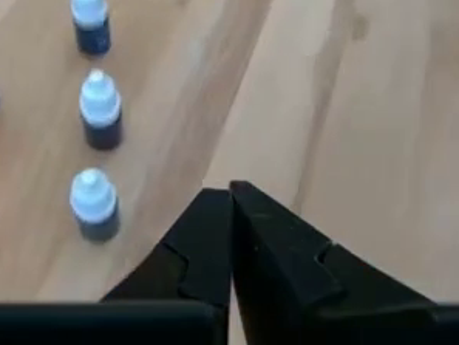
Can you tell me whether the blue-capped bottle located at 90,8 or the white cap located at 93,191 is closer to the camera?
white cap
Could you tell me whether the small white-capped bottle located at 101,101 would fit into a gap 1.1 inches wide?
Yep
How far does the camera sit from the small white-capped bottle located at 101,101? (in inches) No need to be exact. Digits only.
8
